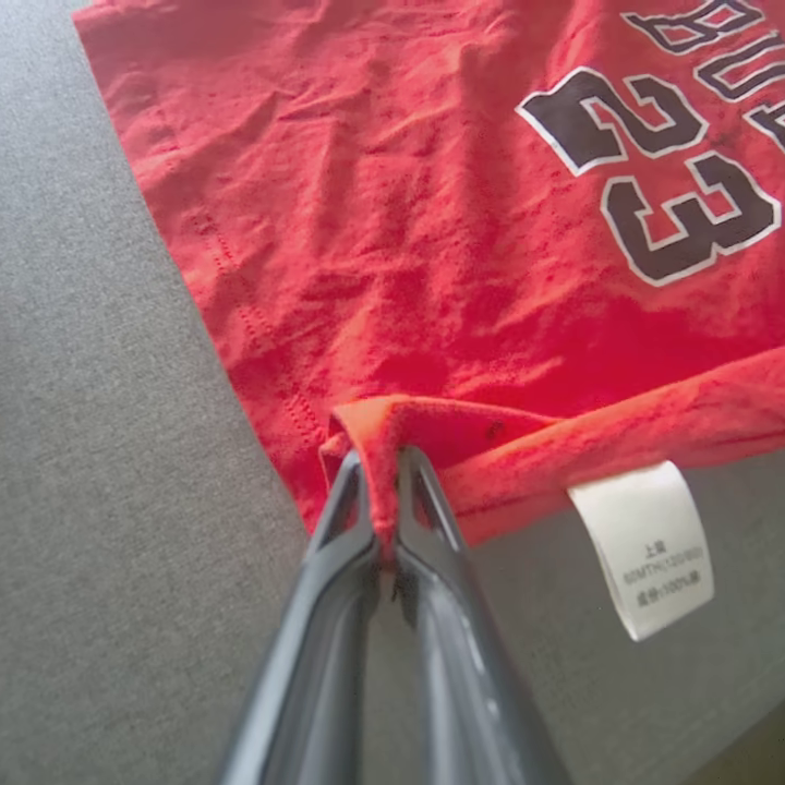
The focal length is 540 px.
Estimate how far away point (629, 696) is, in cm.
15.6
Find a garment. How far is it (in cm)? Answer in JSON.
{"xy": [590, 238], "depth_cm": 18.3}
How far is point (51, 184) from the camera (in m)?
0.18
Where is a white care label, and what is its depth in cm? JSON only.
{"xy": [639, 514], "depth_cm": 10.5}
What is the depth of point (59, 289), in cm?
16.8
